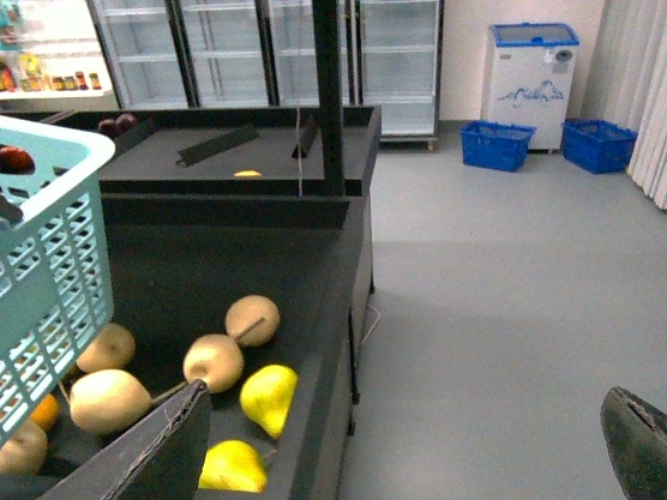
how far r the fingers from the basket near (47, 294)
In millimetres, please. 382
